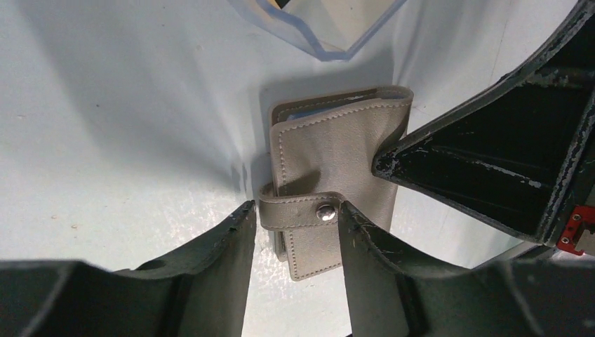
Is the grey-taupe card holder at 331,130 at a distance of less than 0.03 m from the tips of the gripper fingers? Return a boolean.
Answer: false
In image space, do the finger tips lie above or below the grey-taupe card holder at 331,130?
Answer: below
